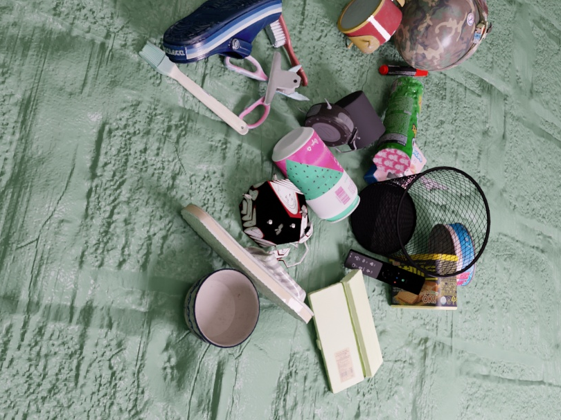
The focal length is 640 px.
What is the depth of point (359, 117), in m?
1.192
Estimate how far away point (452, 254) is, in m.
1.268
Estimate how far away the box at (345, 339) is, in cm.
112.8
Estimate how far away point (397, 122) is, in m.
1.241
